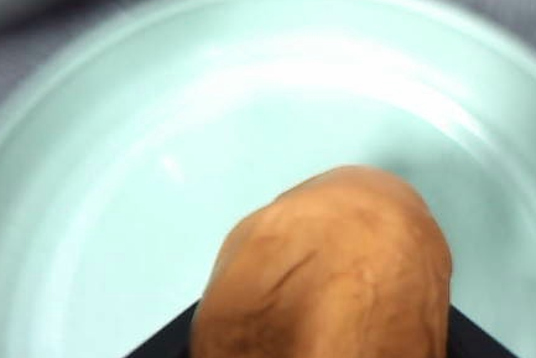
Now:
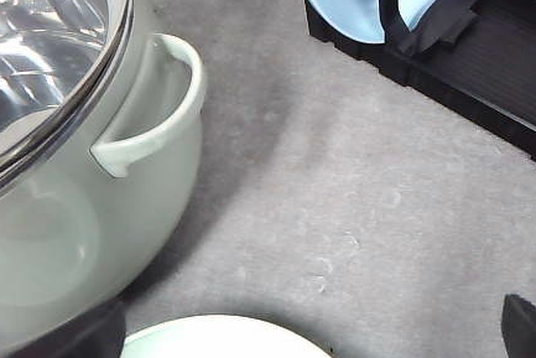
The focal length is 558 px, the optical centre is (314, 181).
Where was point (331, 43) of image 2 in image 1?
out of view
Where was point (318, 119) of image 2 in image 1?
out of view
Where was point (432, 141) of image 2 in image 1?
out of view
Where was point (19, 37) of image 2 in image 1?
out of view
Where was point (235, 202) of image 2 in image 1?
out of view
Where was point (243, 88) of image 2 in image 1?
out of view
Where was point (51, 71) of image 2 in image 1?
out of view
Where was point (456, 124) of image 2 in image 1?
out of view
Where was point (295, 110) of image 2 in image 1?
out of view
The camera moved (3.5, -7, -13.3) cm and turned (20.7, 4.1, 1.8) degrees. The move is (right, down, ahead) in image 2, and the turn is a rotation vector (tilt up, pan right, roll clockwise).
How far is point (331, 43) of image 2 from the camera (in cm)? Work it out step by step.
Same point in image 1: out of view, so can't triangulate
Depth ≈ 43.3 cm
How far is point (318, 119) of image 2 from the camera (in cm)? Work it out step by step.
Same point in image 1: out of view, so can't triangulate
Depth ≈ 39.6 cm
